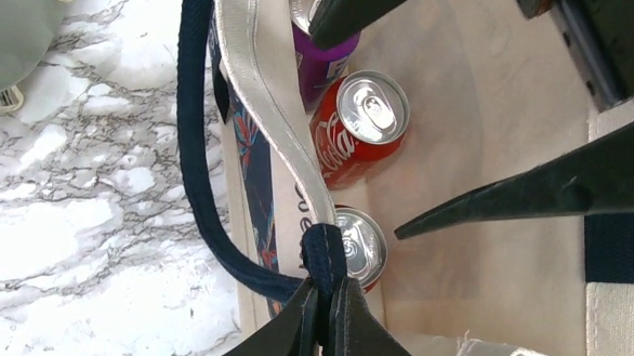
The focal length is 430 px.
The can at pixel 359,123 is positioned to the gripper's right.
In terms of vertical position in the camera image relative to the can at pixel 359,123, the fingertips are further down.
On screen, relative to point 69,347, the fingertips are higher.
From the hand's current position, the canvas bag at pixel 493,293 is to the right.
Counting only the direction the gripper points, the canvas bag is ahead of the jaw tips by 0.061 m.
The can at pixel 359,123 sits 0.288 m from the camera.
